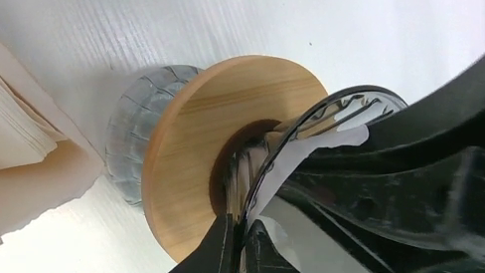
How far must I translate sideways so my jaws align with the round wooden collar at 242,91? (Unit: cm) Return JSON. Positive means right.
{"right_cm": 0.1}
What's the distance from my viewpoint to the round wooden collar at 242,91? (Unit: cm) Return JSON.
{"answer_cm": 18.4}
